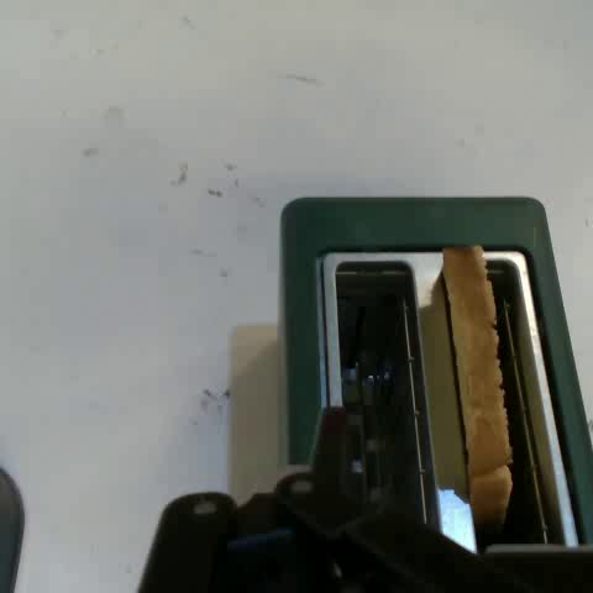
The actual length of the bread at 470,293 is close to 11.2cm.
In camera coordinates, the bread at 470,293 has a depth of 27.3cm.
